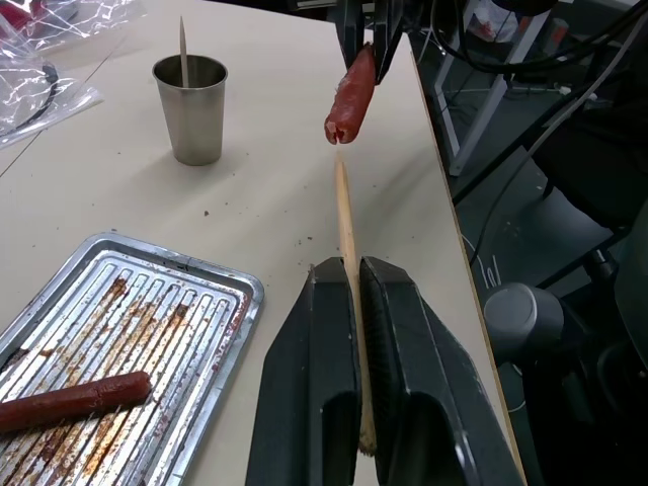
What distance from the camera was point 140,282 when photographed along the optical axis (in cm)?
27.5

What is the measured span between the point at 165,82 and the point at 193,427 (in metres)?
0.29

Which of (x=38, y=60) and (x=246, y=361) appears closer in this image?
(x=246, y=361)

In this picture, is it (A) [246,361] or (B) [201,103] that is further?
(B) [201,103]

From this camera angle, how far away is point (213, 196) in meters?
0.35

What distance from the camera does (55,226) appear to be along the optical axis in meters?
0.30

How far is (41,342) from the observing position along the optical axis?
0.779ft

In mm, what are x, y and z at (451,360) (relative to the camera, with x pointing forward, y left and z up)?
(64, -21, -19)

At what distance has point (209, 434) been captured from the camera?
0.707 ft

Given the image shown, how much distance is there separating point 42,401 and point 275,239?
181mm

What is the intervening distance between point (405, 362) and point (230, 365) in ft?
0.62

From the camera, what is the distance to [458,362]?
0.210ft

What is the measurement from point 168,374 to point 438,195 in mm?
283

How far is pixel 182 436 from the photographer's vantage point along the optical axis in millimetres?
209

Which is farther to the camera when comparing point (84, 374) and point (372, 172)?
point (372, 172)

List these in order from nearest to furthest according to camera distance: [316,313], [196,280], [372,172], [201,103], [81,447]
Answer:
[316,313], [81,447], [196,280], [201,103], [372,172]

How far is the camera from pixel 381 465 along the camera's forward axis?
68 millimetres

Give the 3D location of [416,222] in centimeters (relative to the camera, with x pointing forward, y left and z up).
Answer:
(35.7, -8.7, 2.2)

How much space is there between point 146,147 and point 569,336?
48.3 centimetres

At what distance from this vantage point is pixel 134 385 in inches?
8.44

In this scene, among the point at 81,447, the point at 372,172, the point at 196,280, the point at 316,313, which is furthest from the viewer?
the point at 372,172

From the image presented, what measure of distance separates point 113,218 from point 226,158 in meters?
0.12

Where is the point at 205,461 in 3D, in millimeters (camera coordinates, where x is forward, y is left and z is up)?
(207, 60, -113)
